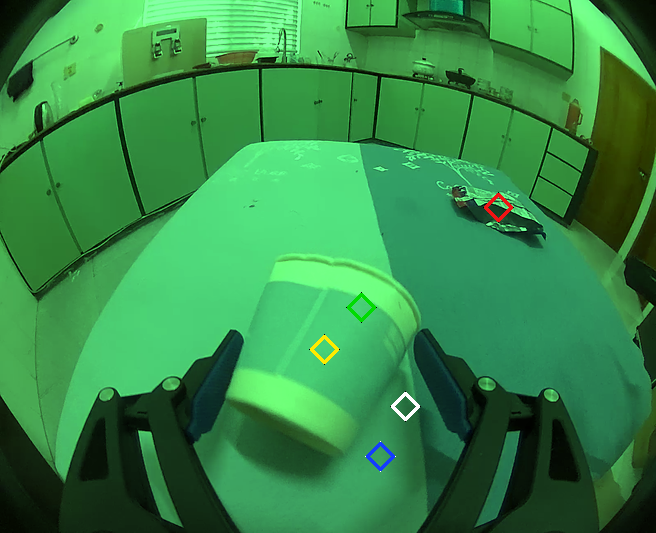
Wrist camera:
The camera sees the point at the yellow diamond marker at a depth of 8.3 cm.
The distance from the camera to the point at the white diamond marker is 11.1 cm.
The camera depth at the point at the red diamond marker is 24.4 cm.
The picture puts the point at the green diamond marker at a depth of 9.4 cm.
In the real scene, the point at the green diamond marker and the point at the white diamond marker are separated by 6.4 cm, point to point.
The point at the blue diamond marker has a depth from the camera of 9.1 cm.
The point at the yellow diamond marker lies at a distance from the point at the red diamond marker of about 27.7 cm.
